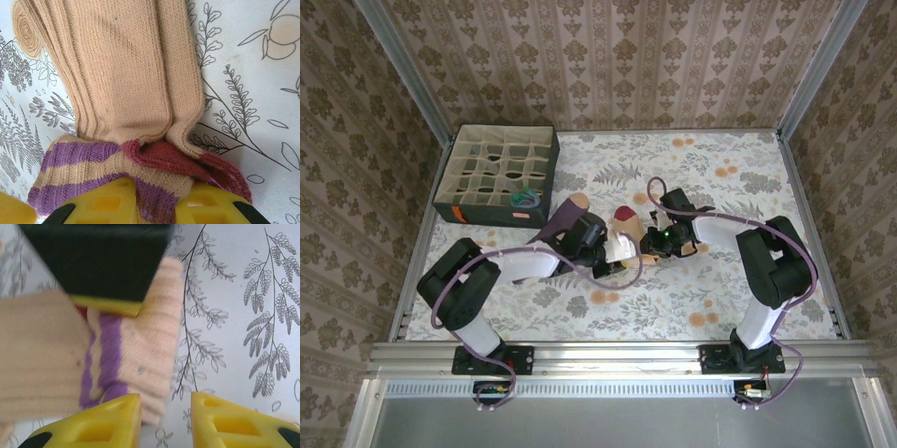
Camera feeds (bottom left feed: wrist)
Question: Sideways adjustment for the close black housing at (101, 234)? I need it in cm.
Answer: 2.2 cm to the left

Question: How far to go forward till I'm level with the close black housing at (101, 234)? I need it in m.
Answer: 0.019 m

